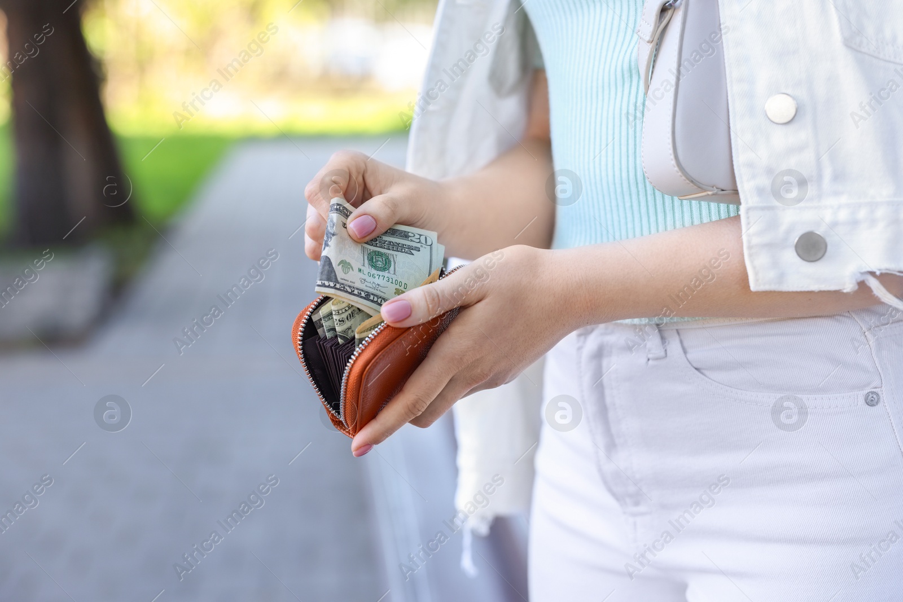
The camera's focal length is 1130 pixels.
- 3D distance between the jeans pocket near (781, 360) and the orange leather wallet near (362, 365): 22.2 cm.
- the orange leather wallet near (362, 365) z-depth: 58.6 cm.
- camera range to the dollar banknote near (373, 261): 64.5 cm.
